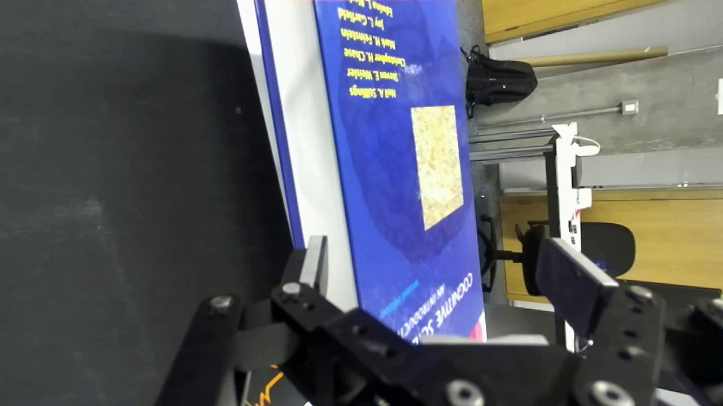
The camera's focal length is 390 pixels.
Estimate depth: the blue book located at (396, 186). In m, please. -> 0.20 m
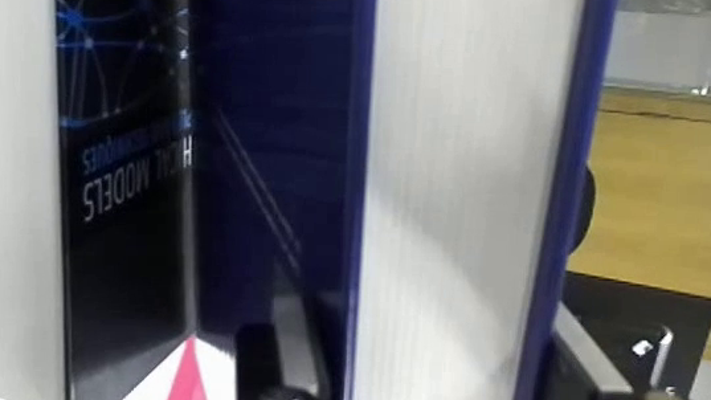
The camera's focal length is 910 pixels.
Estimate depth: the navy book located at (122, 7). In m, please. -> 0.25 m
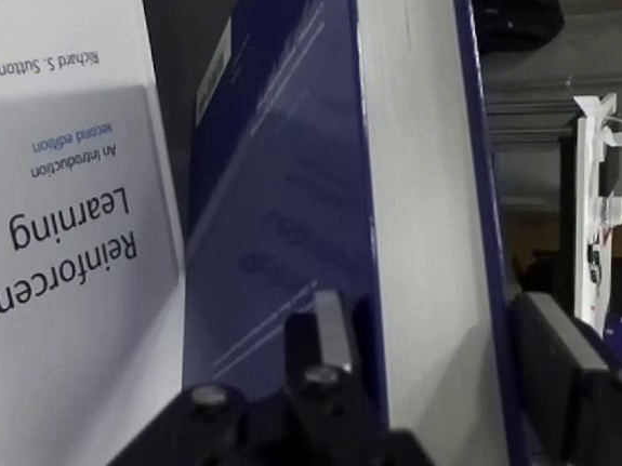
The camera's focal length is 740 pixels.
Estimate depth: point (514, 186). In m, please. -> 4.04 m
